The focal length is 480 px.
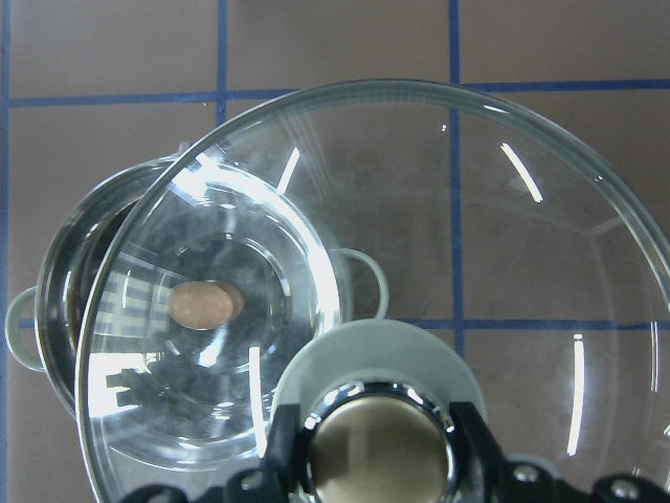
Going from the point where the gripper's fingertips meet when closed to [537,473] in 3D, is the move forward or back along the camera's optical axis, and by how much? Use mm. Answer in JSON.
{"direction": "back", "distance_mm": 51}

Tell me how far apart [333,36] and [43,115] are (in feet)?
1.065

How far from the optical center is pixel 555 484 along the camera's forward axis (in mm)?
107

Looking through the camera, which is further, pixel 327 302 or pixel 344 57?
pixel 344 57

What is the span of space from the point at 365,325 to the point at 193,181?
10.3cm

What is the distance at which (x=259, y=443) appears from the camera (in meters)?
0.257

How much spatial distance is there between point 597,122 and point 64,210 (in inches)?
22.17

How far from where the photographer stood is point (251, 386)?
10.99 inches

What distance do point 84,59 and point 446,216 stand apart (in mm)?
420

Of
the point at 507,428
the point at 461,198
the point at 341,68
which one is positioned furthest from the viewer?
the point at 341,68

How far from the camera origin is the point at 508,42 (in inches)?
19.43

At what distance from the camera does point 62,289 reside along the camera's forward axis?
0.405 metres

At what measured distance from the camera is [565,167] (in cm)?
20.2

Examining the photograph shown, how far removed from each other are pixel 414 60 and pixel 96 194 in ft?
1.083

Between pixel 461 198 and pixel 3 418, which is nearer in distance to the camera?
pixel 461 198

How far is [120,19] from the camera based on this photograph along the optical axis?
51.9 cm

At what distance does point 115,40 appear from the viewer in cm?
51.9

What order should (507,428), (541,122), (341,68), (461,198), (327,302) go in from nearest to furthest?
(541,122) → (327,302) → (461,198) → (507,428) → (341,68)

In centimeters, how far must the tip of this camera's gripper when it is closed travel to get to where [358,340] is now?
3.0

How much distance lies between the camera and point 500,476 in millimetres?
112

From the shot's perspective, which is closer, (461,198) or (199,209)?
(199,209)

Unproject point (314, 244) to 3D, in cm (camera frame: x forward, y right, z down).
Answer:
(30.1, -1.7, -0.2)

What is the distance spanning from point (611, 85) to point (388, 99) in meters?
0.393

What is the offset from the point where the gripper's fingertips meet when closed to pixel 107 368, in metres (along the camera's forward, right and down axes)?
(0.049, -0.112, -0.008)

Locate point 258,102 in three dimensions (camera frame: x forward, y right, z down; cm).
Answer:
(50.8, -8.7, -15.3)

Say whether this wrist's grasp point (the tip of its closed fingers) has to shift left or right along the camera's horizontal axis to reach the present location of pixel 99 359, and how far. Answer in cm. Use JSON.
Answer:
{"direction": "left", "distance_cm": 11.4}

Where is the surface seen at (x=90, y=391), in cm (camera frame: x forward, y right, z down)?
(20.1, -10.5, 6.0)
